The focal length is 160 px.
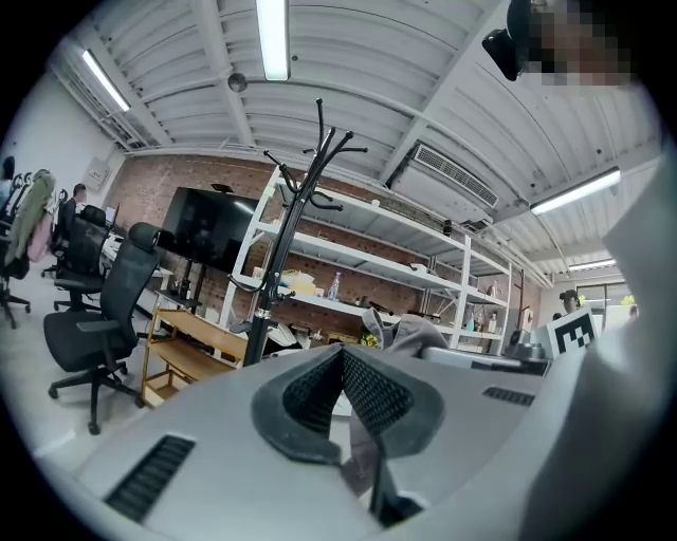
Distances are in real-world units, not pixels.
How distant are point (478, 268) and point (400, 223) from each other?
138.8cm

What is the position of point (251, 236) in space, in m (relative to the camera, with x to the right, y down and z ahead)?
(-0.643, -0.238, 1.078)

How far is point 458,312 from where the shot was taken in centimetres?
125.1

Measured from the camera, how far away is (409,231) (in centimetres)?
143.1

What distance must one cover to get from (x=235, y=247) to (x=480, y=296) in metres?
2.43

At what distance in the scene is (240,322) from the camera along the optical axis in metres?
1.10

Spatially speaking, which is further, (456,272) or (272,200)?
(456,272)

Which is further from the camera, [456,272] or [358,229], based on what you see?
[456,272]

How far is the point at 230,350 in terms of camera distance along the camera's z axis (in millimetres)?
647

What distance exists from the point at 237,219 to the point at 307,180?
45.53 inches

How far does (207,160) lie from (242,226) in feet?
5.55

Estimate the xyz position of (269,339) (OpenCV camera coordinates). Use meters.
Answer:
(-0.499, 0.514, 1.039)

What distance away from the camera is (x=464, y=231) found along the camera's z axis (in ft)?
6.75

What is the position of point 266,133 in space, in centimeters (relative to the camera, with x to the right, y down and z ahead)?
(-99.2, -184.4, 168.3)

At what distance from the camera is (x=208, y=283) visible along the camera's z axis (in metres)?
1.54

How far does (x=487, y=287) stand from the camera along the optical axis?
208.2cm

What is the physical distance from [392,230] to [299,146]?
1719 millimetres

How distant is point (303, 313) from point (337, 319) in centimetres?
38.7

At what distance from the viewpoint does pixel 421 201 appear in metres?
1.89

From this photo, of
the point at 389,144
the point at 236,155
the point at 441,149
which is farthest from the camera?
the point at 236,155

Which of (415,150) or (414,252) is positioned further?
(414,252)

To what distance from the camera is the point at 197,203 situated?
1233 millimetres

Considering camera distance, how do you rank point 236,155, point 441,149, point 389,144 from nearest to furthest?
point 441,149, point 389,144, point 236,155
